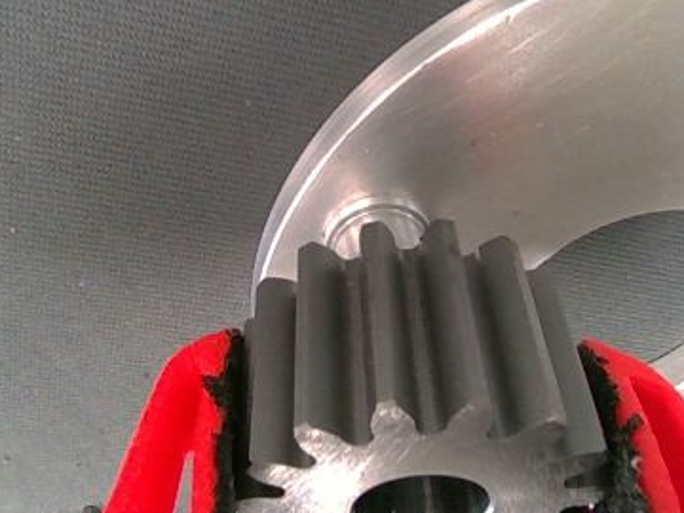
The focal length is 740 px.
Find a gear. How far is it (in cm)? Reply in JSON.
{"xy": [426, 432], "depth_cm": 7.3}
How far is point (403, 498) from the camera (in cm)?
9.3
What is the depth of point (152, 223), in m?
0.115
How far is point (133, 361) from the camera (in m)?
0.131
